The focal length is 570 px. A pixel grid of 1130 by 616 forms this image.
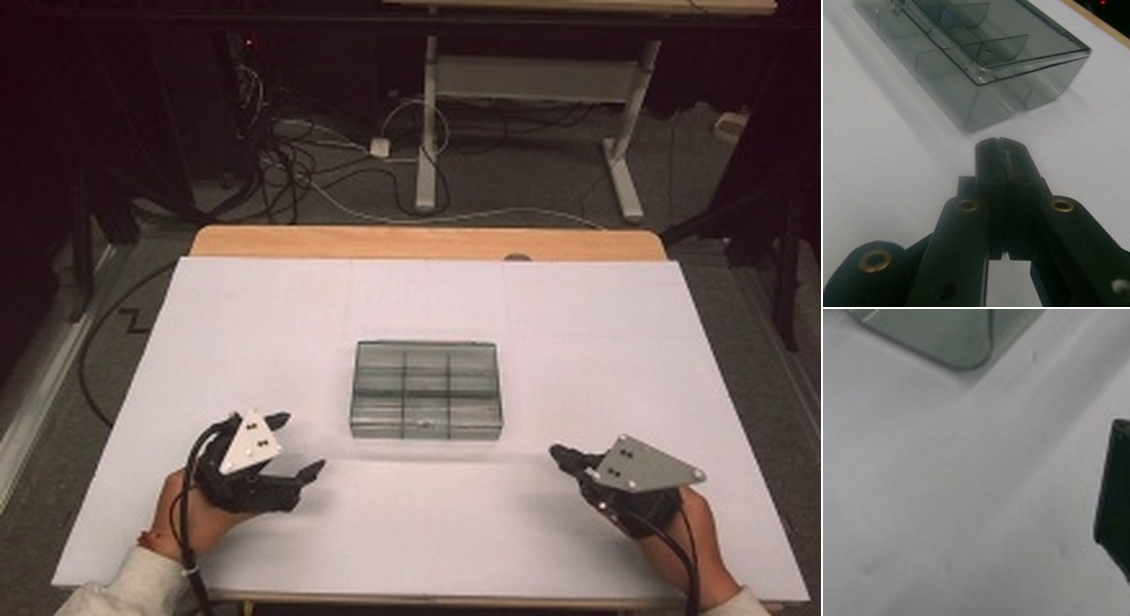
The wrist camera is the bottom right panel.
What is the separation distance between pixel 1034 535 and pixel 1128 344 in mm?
67

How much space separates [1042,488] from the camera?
14.5 centimetres

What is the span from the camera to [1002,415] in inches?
6.24

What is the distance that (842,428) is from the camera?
15.8 centimetres

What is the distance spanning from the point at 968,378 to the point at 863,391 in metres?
0.03

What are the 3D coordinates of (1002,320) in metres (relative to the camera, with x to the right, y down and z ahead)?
(0.006, -0.037, 0.154)

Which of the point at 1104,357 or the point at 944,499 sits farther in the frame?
the point at 1104,357

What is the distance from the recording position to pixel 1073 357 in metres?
0.17

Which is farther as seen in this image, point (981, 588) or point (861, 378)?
point (861, 378)

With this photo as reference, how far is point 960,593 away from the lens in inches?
5.11

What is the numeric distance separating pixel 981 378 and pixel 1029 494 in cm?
4.0

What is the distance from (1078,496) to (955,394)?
4.6cm

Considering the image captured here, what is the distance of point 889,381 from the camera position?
167 mm

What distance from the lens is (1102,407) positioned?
0.16 meters

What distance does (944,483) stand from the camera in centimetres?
14.7

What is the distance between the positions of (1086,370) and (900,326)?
5.4 centimetres

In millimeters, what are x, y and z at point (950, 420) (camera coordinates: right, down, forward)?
(-8, -11, 158)

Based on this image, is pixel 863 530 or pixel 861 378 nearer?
pixel 863 530

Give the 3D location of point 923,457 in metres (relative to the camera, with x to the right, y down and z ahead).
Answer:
(-0.014, -0.001, 0.151)

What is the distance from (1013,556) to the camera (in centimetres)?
13.5

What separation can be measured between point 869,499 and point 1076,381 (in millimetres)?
66
